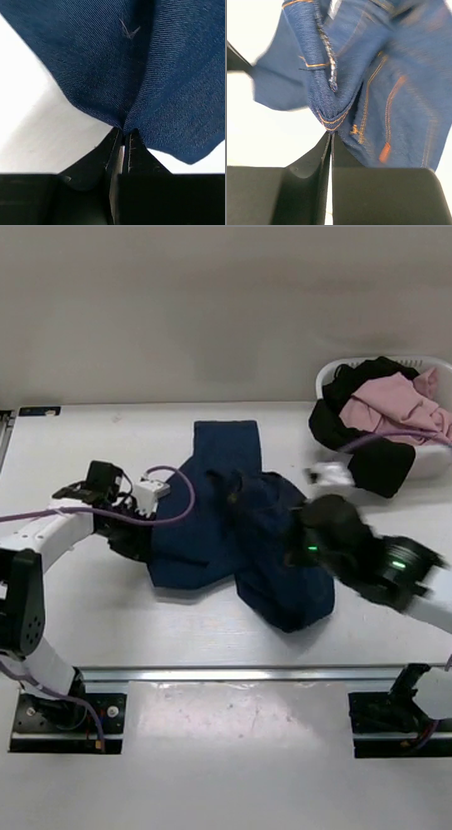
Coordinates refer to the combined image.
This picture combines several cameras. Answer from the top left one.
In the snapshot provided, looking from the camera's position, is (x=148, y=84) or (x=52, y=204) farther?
(x=148, y=84)

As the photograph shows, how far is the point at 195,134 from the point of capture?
0.201 metres

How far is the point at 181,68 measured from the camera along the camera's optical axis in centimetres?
16.3

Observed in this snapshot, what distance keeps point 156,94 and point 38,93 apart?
0.245 feet

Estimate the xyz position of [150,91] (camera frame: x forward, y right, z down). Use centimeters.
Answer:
(15.9, 2.4, -1.3)

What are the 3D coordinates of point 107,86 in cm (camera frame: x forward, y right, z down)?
(16.8, -0.3, -1.7)

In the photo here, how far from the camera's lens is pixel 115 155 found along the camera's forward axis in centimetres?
10.1

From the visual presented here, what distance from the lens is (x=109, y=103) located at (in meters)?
0.171

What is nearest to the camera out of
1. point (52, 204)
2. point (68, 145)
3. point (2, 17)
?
point (52, 204)

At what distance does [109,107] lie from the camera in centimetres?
17.1

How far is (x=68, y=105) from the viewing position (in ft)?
0.559

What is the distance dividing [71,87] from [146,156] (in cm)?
8.4

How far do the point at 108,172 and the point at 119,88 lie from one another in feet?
0.302

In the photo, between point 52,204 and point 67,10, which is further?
point 67,10

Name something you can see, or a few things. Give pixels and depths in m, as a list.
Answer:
- trousers [190, 45]: 0.156 m

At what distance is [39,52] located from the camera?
151mm

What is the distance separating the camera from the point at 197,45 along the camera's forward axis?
0.527 feet

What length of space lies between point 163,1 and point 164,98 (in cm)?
6.5
